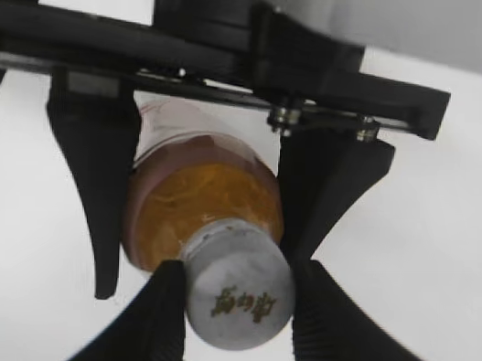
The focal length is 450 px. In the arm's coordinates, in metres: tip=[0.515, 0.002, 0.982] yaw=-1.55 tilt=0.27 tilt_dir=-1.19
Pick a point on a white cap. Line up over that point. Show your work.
White cap: at (238, 294)
Going straight down, the gripper lands at: (241, 296)
Offset right in the image: about -0.004 m
Offset up in the image: about 0.007 m
Image right, in the arm's axes = (cos(yaw), sin(yaw)) = (cos(-1.55), sin(-1.55)) = (0.021, -1.000)
Image up, in the arm's axes = (-sin(yaw), cos(yaw)) = (1.000, 0.021)
Move = offset right * image right + offset up * image up = -0.004 * (0.021, -1.000) + 0.007 * (1.000, 0.021) = (0.007, 0.004) m
Target = tip + move = (0.515, 0.002) + (0.007, 0.004) = (0.522, 0.006) m
Distance to move = sqrt(0.007^2 + 0.004^2) = 0.008 m
Lined up already (within 0.02 m)? 0.008 < 0.02, so yes
